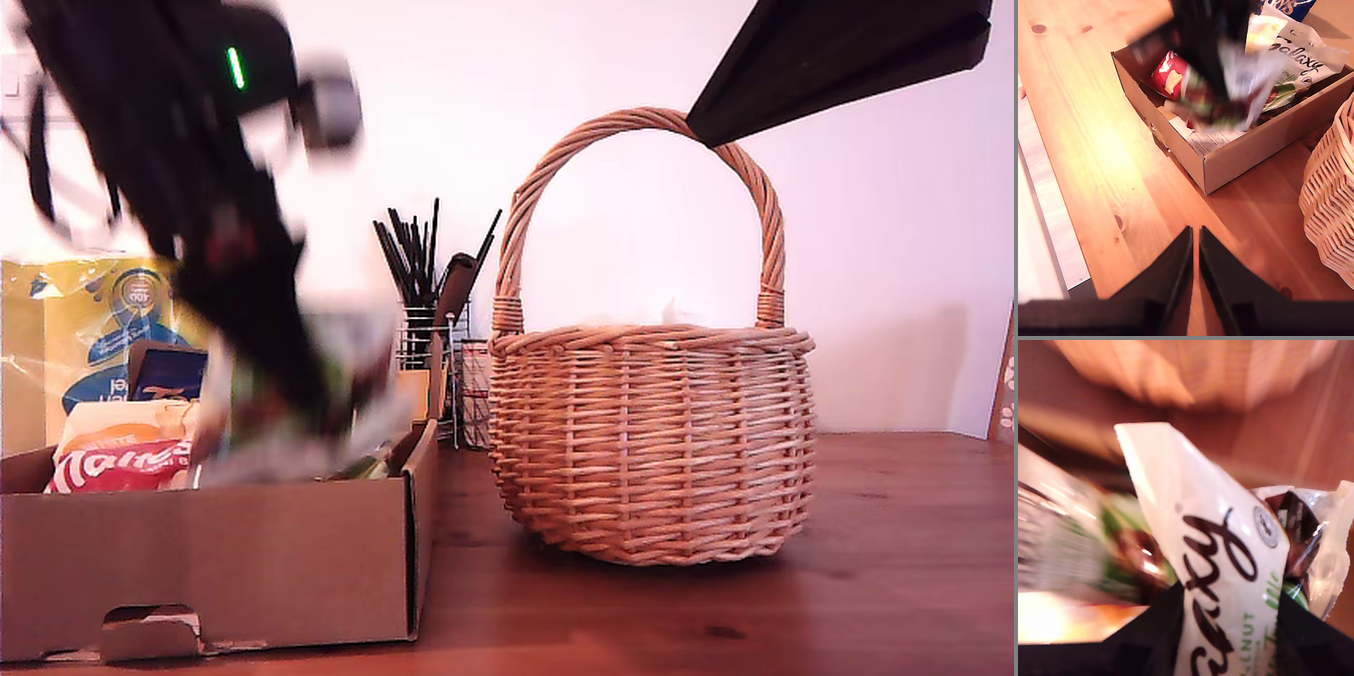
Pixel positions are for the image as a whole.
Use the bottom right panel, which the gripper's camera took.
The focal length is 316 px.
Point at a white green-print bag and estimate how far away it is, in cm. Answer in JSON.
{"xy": [1215, 571], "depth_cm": 8.3}
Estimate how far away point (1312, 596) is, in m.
0.132
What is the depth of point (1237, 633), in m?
0.081
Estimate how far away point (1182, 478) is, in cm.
8.6
